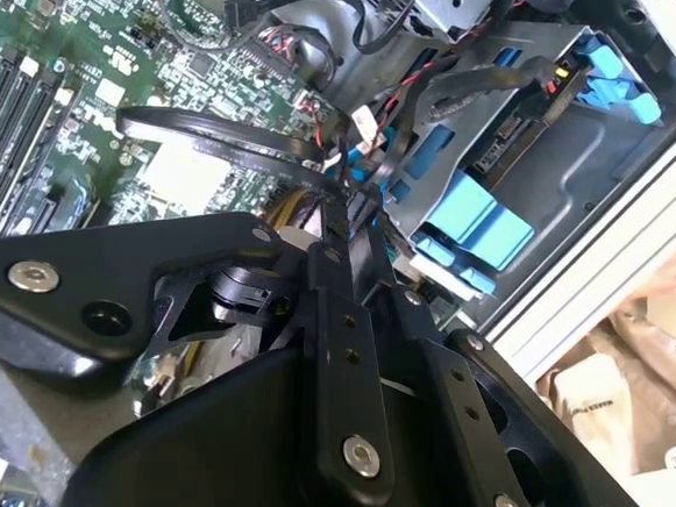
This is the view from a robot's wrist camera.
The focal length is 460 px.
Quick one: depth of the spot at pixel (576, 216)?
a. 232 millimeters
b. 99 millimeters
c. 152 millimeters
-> a
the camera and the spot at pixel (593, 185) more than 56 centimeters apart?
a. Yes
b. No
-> b
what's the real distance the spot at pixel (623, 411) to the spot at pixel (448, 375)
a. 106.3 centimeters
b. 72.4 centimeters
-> b
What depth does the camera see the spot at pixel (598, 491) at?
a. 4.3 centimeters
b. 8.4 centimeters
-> b
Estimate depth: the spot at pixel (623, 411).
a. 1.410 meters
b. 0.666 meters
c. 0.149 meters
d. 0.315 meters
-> b
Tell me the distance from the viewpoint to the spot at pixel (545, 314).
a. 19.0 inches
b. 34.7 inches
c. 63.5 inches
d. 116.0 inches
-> a
